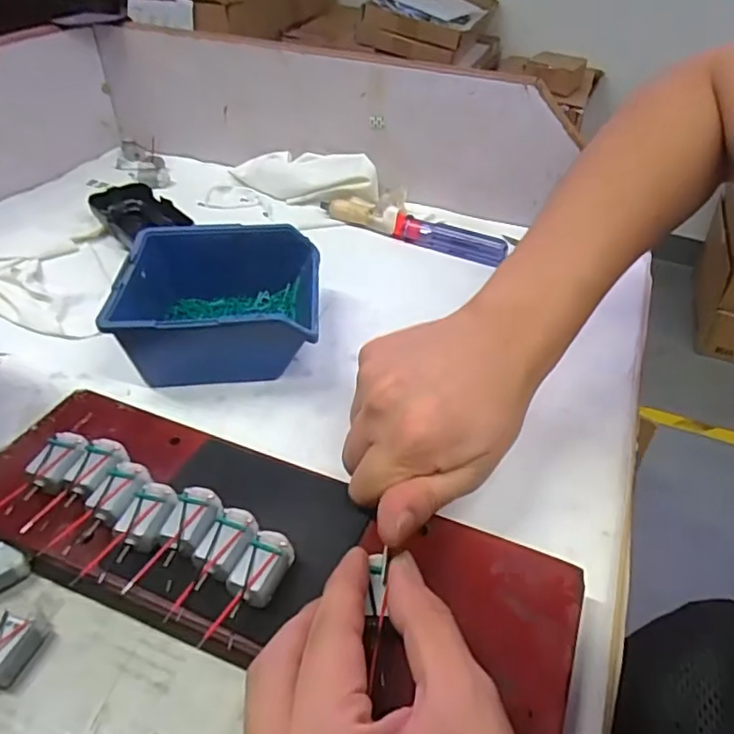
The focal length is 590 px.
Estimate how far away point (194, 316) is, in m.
0.369
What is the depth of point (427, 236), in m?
0.525
